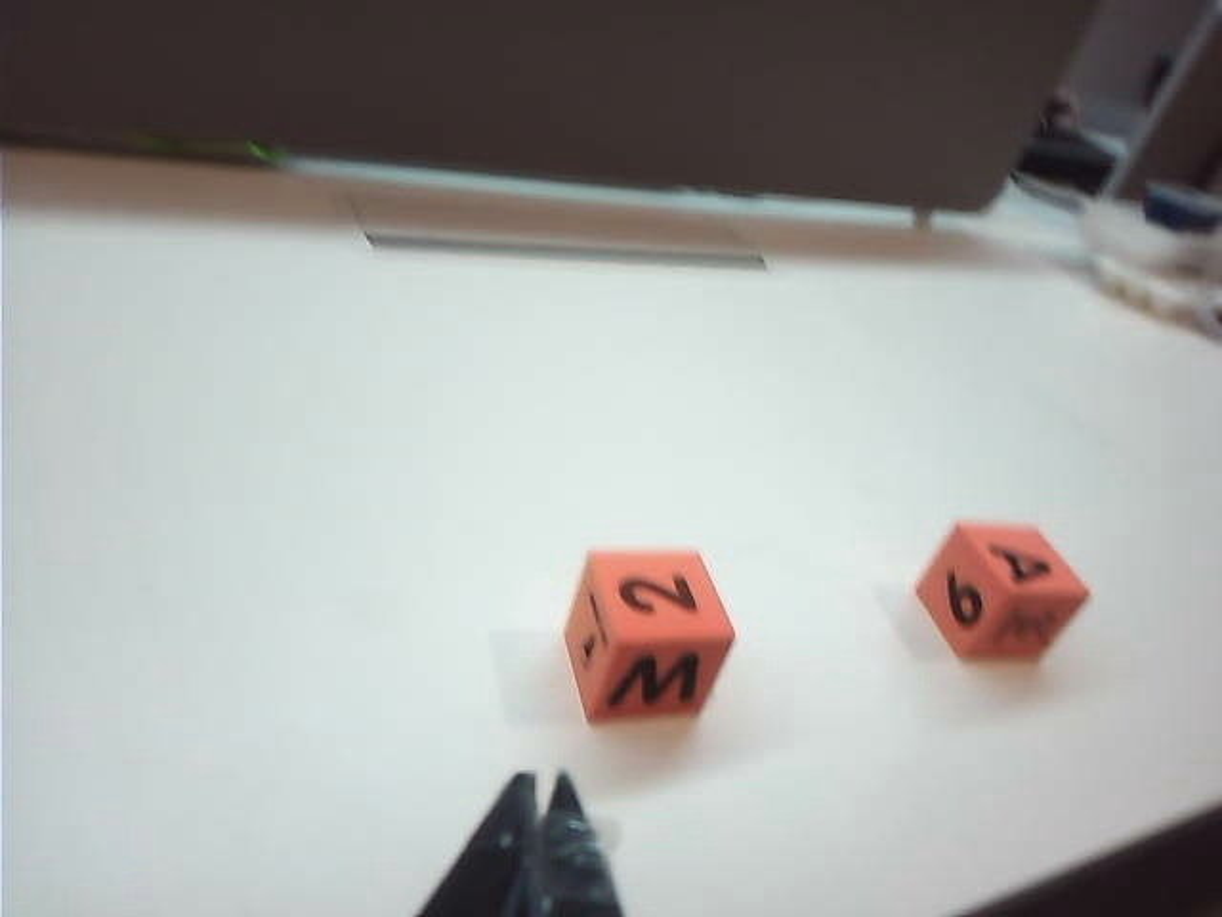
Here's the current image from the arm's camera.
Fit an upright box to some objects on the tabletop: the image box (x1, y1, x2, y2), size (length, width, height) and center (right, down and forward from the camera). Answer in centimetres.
- red cube: [565, 550, 735, 722]; [5.4, 4.8, 5.2]; [1.1, 7.6, 36.0] cm

